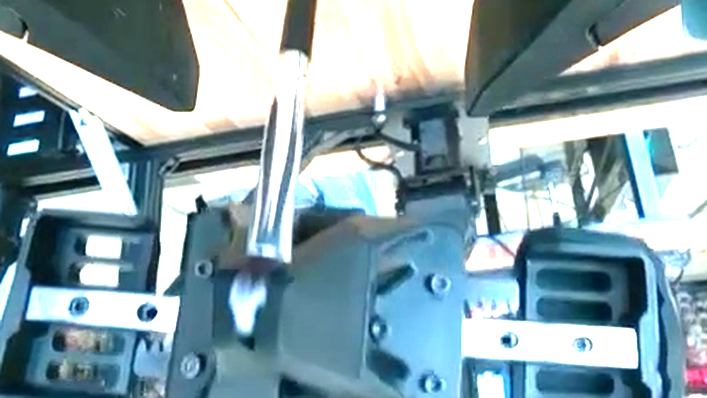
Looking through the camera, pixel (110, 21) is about 7.9 centimeters away.
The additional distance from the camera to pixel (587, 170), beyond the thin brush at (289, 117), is 228.4 centimeters.
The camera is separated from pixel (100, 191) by 78.5 centimeters.
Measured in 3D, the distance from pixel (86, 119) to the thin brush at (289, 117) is 60.1 centimeters.
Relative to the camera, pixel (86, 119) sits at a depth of 61.9 centimeters.
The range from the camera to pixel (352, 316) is 10.6 centimeters.
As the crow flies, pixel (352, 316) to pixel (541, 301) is 7.9 centimeters.
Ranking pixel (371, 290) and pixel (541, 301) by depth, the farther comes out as pixel (541, 301).
